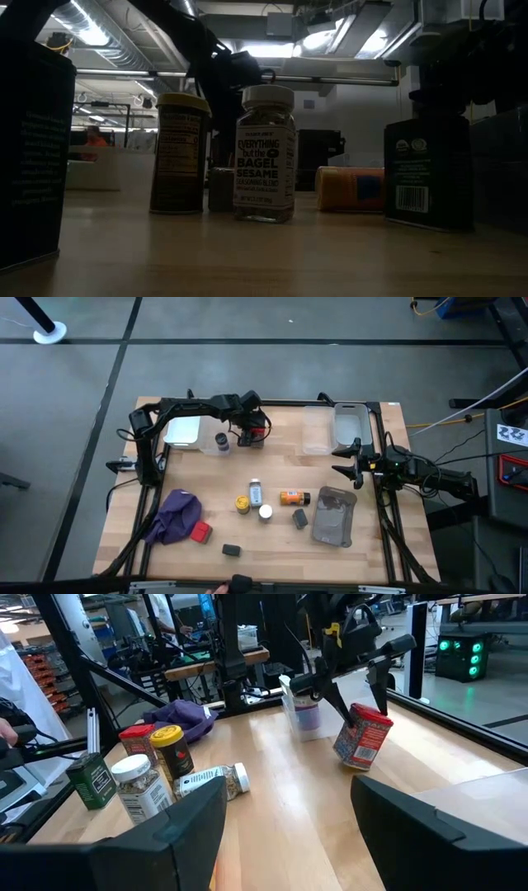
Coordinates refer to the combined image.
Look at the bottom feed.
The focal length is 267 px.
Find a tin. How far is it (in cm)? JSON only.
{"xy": [362, 737], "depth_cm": 39.5}
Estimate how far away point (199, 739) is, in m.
0.648
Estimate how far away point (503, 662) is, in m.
3.570
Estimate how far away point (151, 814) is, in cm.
34.8
